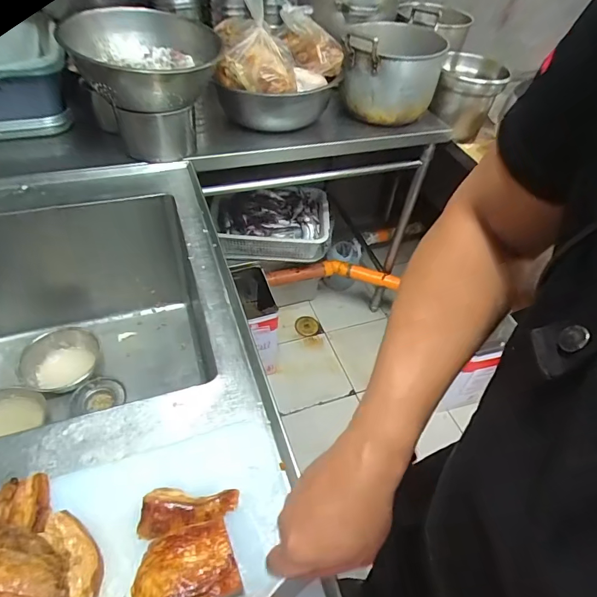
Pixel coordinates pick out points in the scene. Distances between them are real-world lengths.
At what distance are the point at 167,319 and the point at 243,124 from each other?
55.1cm

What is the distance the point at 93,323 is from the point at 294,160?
0.692m

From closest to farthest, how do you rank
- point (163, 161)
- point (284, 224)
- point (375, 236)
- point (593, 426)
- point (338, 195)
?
point (593, 426), point (163, 161), point (284, 224), point (338, 195), point (375, 236)

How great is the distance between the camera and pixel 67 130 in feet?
3.596

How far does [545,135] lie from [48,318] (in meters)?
1.150

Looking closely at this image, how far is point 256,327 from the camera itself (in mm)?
1345

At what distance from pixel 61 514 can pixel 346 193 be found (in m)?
1.561

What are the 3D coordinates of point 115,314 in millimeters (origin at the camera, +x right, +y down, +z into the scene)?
(-495, 43, 1128)

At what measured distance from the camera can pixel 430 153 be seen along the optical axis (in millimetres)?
1261

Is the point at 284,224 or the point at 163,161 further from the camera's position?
the point at 284,224

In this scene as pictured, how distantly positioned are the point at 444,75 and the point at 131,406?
3.886 feet

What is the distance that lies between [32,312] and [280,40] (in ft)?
3.101

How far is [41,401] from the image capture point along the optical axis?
3.004ft

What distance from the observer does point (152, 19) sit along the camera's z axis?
96.7 centimetres

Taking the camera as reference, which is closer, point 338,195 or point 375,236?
point 338,195

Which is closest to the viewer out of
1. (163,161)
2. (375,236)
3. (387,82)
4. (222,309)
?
(222,309)

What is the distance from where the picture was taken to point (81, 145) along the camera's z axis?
1119 millimetres

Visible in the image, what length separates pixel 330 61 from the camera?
3.454ft

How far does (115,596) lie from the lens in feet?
1.345

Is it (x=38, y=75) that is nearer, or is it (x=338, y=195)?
(x=38, y=75)

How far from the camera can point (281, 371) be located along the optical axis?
5.087 ft

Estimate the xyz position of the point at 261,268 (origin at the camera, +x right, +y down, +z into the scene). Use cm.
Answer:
(-13.4, -10.8, 149.6)

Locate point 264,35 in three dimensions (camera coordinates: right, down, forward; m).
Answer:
(-0.084, -0.650, 1.021)
